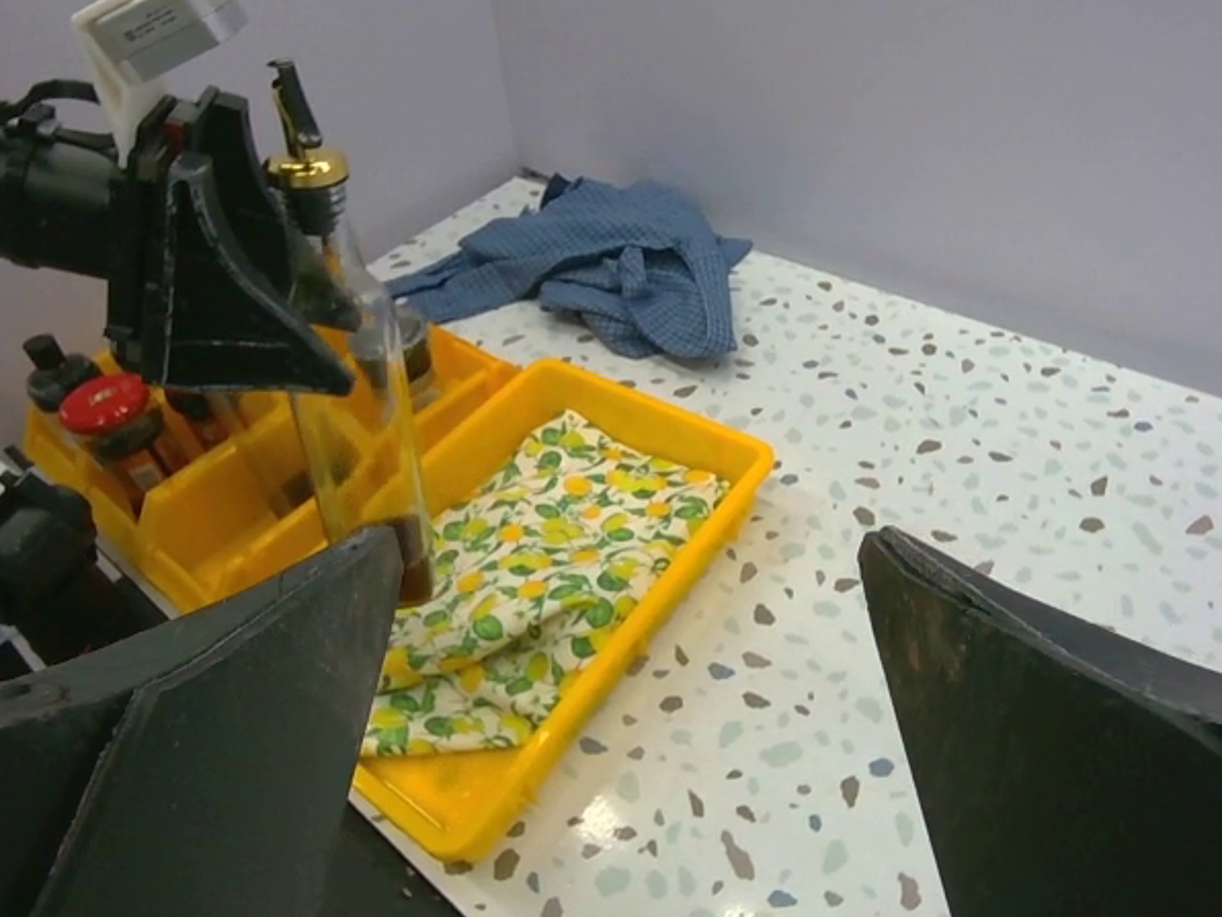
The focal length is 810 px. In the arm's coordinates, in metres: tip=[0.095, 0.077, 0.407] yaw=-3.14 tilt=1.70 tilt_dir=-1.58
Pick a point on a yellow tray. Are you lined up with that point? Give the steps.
Yellow tray: at (501, 780)
Spot straight below the gripper: below the picture
Gap right in the picture ≈ -0.112 m
Gap up in the picture ≈ 0.106 m
Picture right, in the arm's axes = (cos(yaw), sin(yaw)) = (cos(-3.14), sin(-3.14)) = (-1.000, -0.002)
Picture up, in the arm's axes = (-sin(yaw), cos(yaw)) = (0.002, -1.000)
Move = gap right × picture right + gap up × picture up = -0.112 × (-1.000, -0.002) + 0.106 × (0.002, -1.000) = (0.112, -0.106) m
Goal = tip + move = (0.095, 0.077) + (0.112, -0.106) = (0.207, -0.029) m
Length of the move = √(0.112² + (-0.106)²) = 0.154 m
Lined up (within 0.02 m)? 0.154 ≥ 0.02, so no
